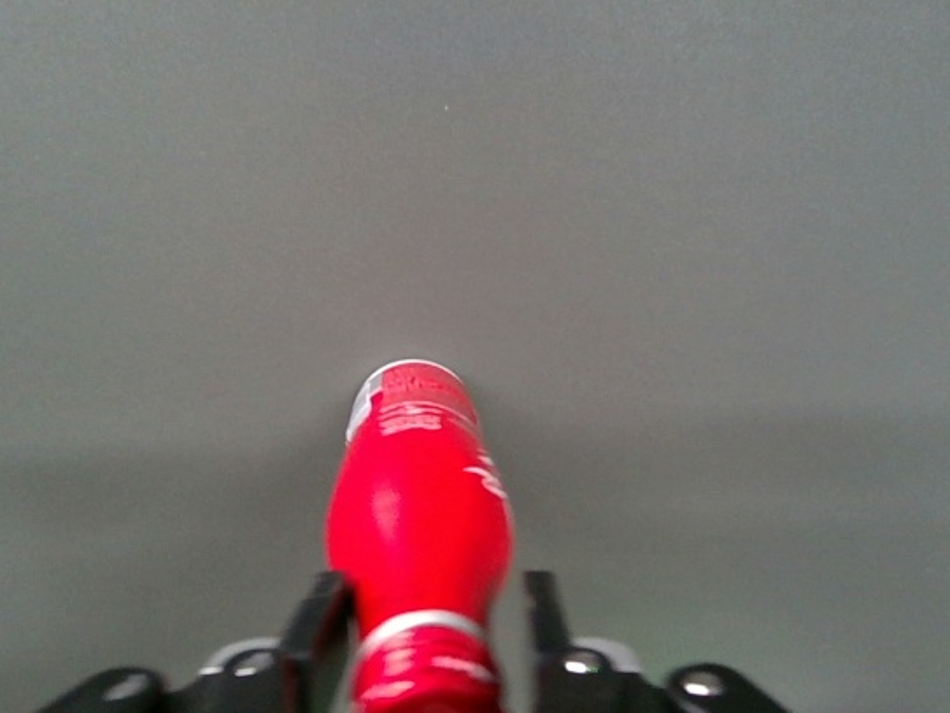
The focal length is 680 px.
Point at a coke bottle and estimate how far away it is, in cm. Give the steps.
Location: (421, 542)
Endpoints: (344, 577), (505, 577)
Size in pixels = 505 - 344 = 161 px
Actual size ≈ 3.6 cm
Depth = focal length × actual size / size in pixels = 680 × 3.6 / 161 = 15.2 cm
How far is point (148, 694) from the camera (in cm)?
10.4
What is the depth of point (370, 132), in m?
0.263
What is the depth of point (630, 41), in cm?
26.3
